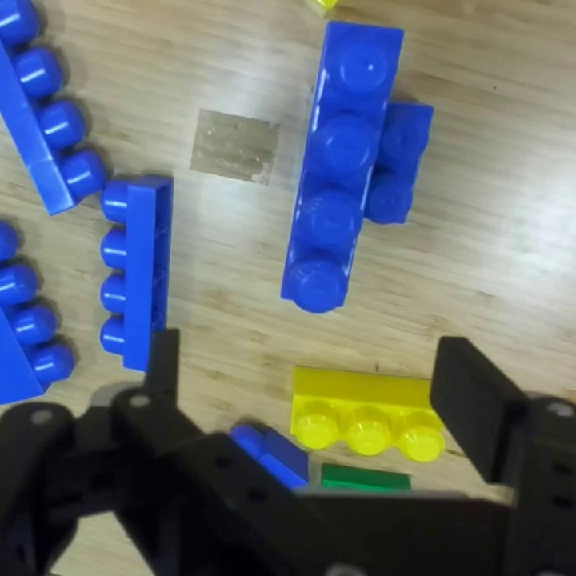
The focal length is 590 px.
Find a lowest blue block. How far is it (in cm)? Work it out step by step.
Position in the image: (399, 164)
Endpoints: (384, 224), (412, 103)
Apparent span = √((412 − 384)² + (224 − 103)²) = 124 px
Physical span ≈ 6.1 cm
Depth = focal length × physical span ÷ apparent span = 590 × 6.1 ÷ 124 = 29.0 cm
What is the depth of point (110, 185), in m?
0.36
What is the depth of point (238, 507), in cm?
8.3
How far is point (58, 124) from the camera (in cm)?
34.6
